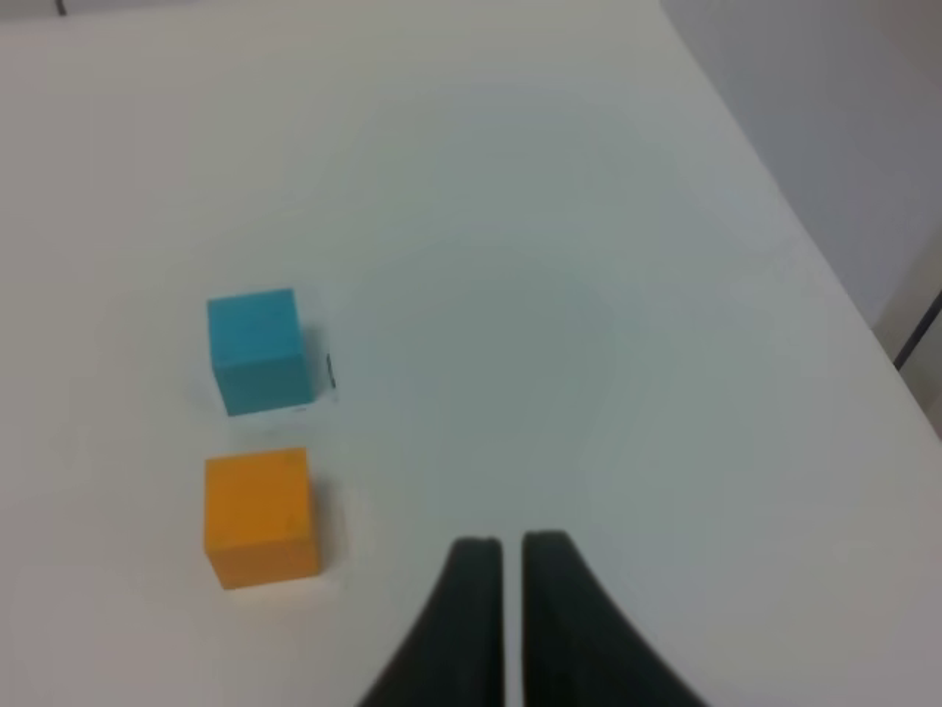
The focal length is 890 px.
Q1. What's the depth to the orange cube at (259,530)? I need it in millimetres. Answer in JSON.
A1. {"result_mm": 351}

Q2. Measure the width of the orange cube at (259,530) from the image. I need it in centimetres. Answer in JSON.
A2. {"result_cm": 4.2}

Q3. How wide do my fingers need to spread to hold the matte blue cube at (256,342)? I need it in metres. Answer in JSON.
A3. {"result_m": 0.040}

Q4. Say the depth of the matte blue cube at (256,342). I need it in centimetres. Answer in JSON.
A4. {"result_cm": 40.4}

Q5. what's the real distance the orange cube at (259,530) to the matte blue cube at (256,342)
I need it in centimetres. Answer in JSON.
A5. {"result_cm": 9.3}

